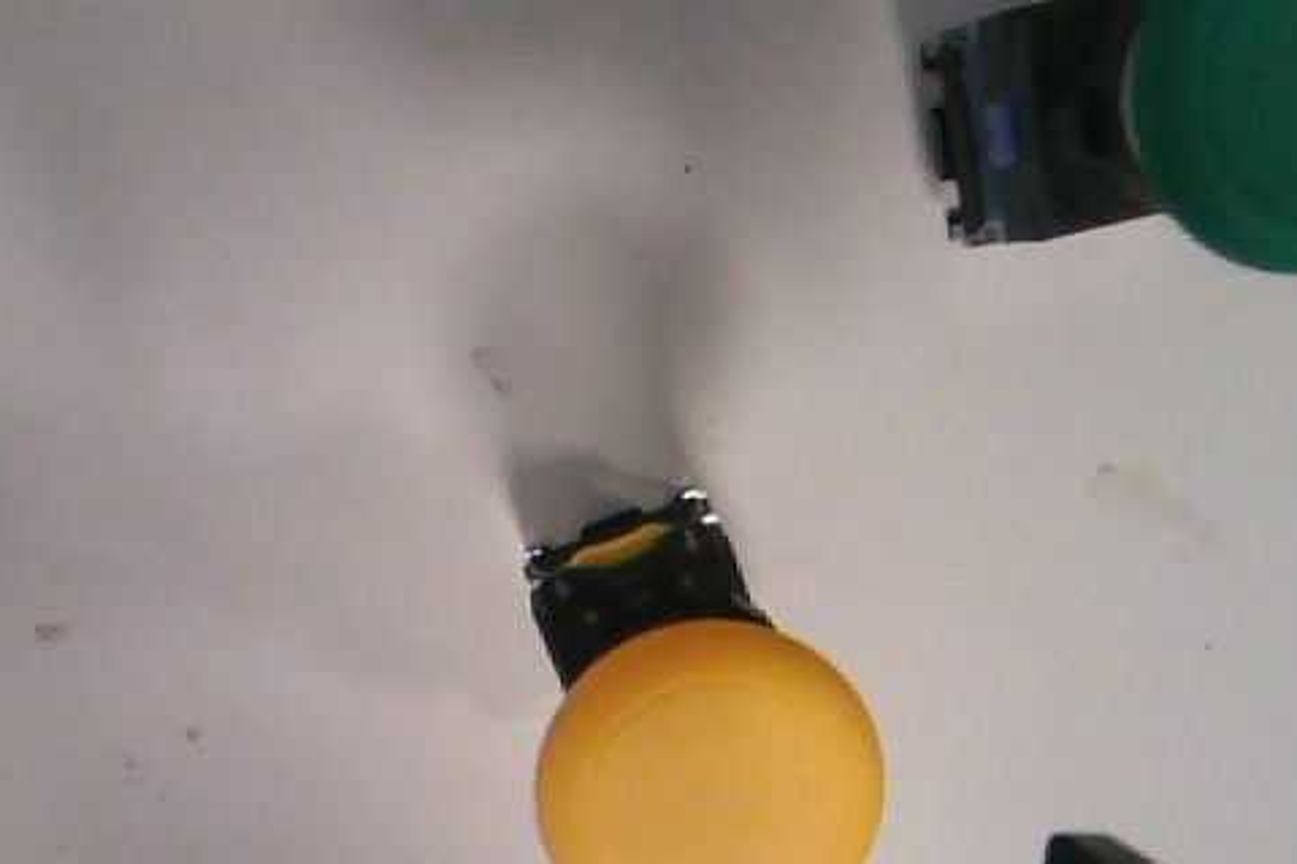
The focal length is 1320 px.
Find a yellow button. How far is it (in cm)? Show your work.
Pixel: (710, 759)
Opposite edges: (537, 786), (881, 786)
Apparent size = 881 − 537 = 344 px
True size ≈ 3.7 cm
Depth = focal length × true size / apparent size = 1320 × 3.7 / 344 = 14.2 cm
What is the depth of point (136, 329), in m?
0.199
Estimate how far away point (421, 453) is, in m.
0.206
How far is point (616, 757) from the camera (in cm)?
14.1
